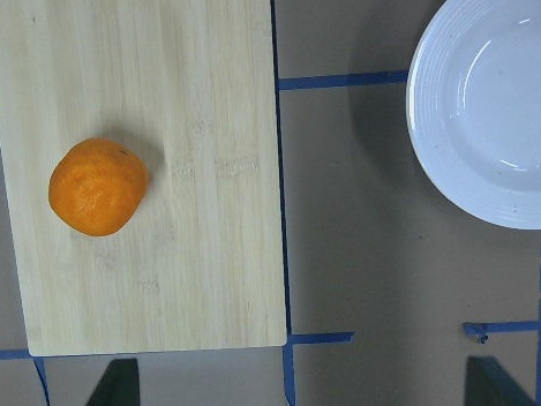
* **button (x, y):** not found
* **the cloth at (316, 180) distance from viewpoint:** cloth not visible
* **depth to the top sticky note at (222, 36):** not in frame
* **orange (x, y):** (99, 188)
